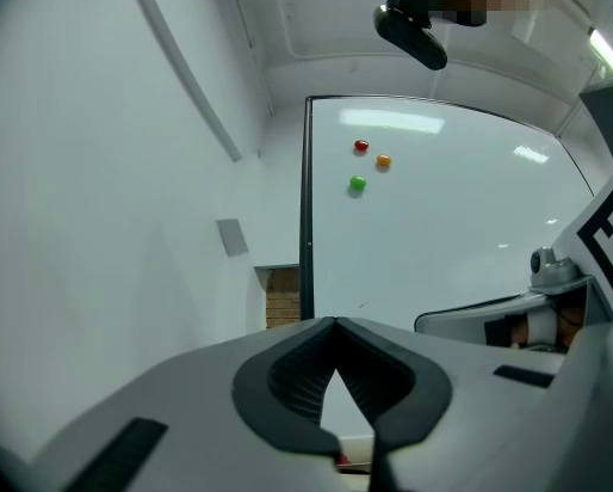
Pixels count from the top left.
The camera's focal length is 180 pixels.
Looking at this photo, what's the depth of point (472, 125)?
12.0 in
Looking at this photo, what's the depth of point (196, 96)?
27.4 in
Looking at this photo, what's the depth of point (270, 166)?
49.9 in
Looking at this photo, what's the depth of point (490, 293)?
7.6 in
